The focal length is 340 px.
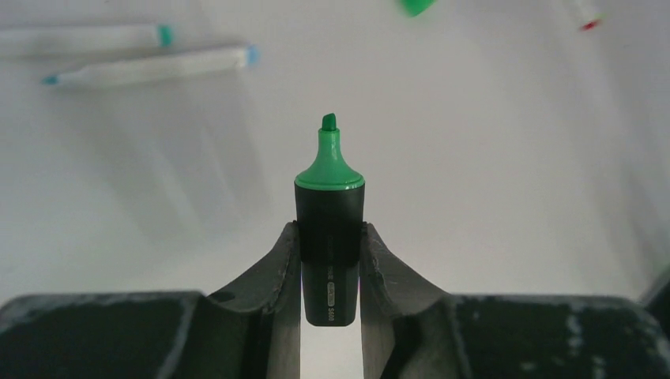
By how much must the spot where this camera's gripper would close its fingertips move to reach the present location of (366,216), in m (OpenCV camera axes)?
(0.023, 0.001, 0.094)

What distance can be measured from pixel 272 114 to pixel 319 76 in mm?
45

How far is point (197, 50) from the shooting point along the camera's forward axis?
0.208 m

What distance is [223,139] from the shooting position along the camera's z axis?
21.0 centimetres

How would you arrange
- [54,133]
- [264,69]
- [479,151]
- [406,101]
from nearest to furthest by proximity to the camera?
[54,133] → [264,69] → [406,101] → [479,151]

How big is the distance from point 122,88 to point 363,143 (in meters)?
0.154

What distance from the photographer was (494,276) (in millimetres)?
284

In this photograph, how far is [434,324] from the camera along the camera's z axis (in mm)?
43

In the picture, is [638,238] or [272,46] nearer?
[272,46]

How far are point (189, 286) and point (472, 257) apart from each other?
212 millimetres

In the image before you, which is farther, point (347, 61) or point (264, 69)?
point (347, 61)

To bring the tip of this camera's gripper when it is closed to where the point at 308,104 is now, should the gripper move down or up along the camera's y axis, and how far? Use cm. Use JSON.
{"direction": "up", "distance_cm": 7.7}

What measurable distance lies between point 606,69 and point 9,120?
52.0 centimetres

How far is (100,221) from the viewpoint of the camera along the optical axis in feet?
0.596

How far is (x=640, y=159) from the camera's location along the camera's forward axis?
38.5cm

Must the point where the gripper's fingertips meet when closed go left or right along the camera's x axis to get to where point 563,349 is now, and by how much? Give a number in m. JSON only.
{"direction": "right", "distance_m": 0.022}

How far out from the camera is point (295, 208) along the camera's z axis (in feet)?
0.733

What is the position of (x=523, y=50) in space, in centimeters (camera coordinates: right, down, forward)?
(18.0, -13.6, 32.5)

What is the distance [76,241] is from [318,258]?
134mm

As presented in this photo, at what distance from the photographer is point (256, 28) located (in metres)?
0.225

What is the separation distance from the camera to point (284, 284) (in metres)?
0.084

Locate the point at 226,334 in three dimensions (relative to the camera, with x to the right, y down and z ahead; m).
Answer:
(-0.015, 0.020, 0.047)

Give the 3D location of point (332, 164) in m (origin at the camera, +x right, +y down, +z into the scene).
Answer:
(-0.002, -0.010, 0.128)

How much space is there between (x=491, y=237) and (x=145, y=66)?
0.281 metres

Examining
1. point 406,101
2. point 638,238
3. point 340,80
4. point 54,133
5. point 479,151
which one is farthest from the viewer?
point 638,238

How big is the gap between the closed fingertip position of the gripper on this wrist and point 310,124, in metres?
0.106

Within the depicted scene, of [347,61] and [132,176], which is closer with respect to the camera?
[132,176]
